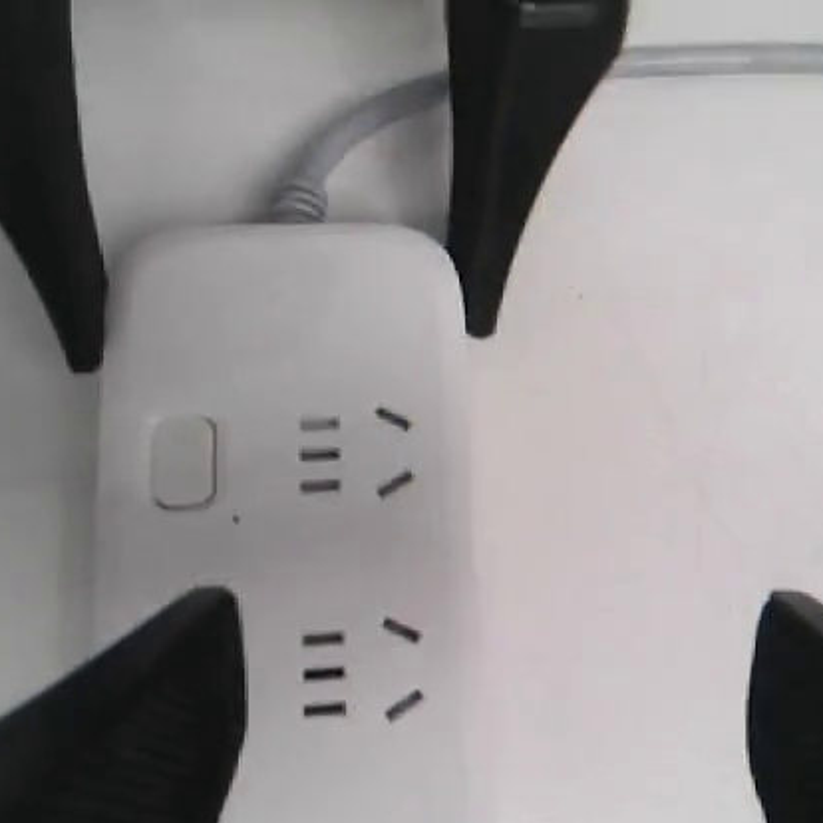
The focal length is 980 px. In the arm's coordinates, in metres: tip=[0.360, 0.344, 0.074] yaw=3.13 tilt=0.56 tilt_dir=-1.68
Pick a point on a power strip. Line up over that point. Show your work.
Power strip: pixel (285, 448)
Spot straight below the gripper: (465, 687)
Offset right in the picture ≈ -0.036 m
Offset up in the picture ≈ 0.045 m
Picture right, in the arm's axes = (cos(yaw), sin(yaw)) = (cos(3.13), sin(3.13)) = (-1.000, 0.012)
Picture up, in the arm's axes = (-sin(yaw), cos(yaw)) = (-0.012, -1.000)
Move = offset right × picture right + offset up × picture up = -0.036 × (-1.000, 0.012) + 0.045 × (-0.012, -1.000) = (0.035, -0.045) m
Goal = tip + move = (0.360, 0.344) + (0.035, -0.045) = (0.395, 0.299) m
Distance to move = √(0.035² + (-0.045)²) = 0.057 m
Lined up before the move (within 0.02 m)? 0.057 ≥ 0.02, so no
